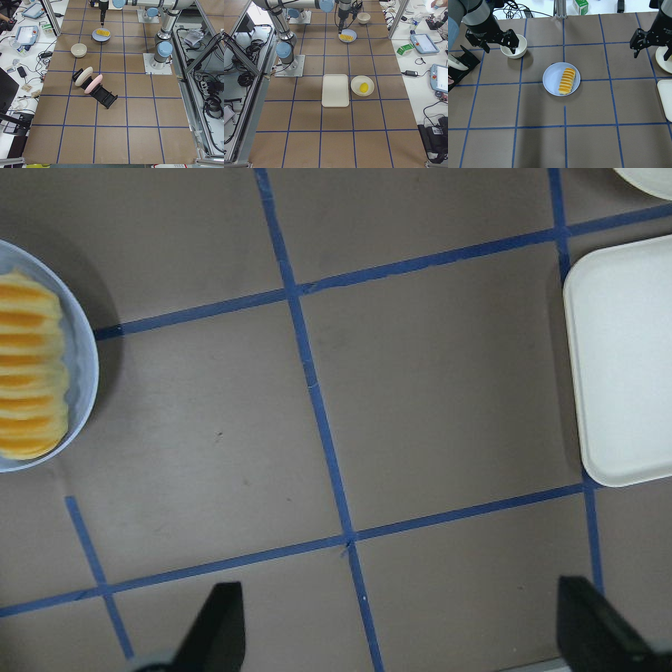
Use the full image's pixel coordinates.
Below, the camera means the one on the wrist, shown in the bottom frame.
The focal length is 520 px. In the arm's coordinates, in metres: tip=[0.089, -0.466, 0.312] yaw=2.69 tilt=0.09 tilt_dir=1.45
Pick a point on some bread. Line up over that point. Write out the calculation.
Bread: pixel (28, 364)
Going straight down, the gripper lands at: (361, 405)
Gap right in the image ≈ -0.269 m
Gap up in the image ≈ 0.048 m
Image right, in the arm's axes = (cos(yaw), sin(yaw)) = (cos(2.69), sin(2.69)) = (-0.900, 0.436)
Image up, in the arm's axes = (-sin(yaw), cos(yaw)) = (-0.436, -0.900)
Move = gap right · image right + gap up · image up = -0.269 · (-0.900, 0.436) + 0.048 · (-0.436, -0.900) = (0.221, -0.160) m
Target = tip + move = (0.089, -0.466) + (0.221, -0.160) = (0.310, -0.626) m
Distance to move = √(0.221² + (-0.160)²) = 0.273 m
Lined up before moving (within 0.02 m)? 0.273 ≥ 0.02, so no
